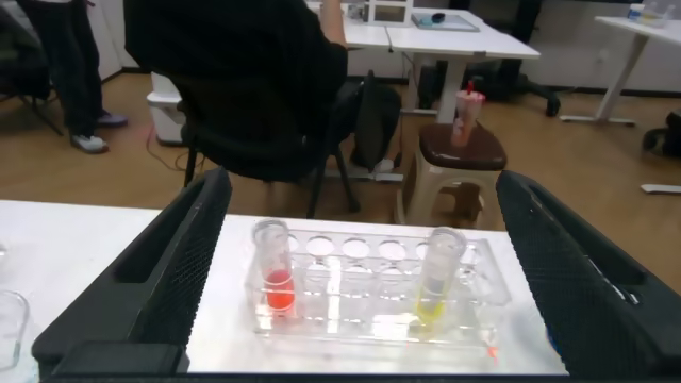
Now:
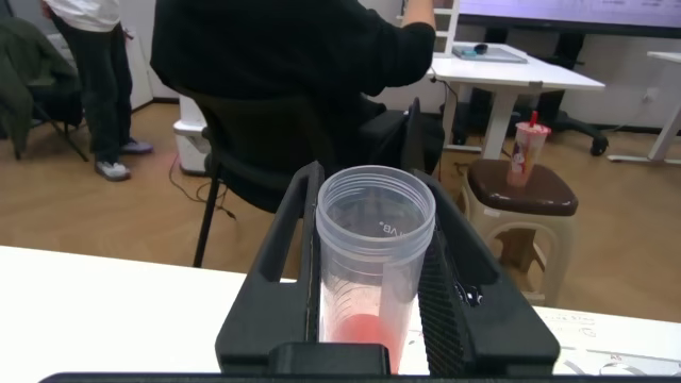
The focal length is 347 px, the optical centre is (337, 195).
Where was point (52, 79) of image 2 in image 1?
[15, 51]
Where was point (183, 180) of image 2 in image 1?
[161, 151]
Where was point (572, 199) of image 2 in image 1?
[503, 156]
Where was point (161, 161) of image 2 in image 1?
[137, 132]
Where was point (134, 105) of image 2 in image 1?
[103, 76]
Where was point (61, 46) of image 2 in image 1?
[18, 14]
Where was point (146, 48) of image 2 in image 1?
[109, 16]
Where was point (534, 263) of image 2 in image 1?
[480, 213]
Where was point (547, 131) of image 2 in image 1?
[482, 98]
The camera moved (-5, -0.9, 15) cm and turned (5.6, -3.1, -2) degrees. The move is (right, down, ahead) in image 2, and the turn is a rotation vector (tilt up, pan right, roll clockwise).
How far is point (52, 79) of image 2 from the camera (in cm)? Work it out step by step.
Match in image 1: (15, 51)
Lens distortion: small
With the camera's turn undone = (15, 51) rotated by (-5.6, 3.1, 2) degrees = (63, 85)
Disparity in x = 63 − 52 = 11 px
Pixels from centre = 63 − 337 = -274 px
Depth = (focal length × move right − pixels from centre × move ahead) ÷ disparity = (347 × (-5) − (-274) × 15) ÷ 11 = (-1735 − (-4110)) ÷ 11 = 2375 ÷ 11 = 215.9 cm
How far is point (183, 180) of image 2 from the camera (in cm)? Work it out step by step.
Match in image 1: (161, 151)
Lens distortion: small
With the camera's turn undone = (161, 151) rotated by (-5.6, 3.1, 2) degrees = (186, 180)
Disparity in x = 186 − 183 = 3 px, too small to triangulate
Estimated depth ≈ 195.4 cm
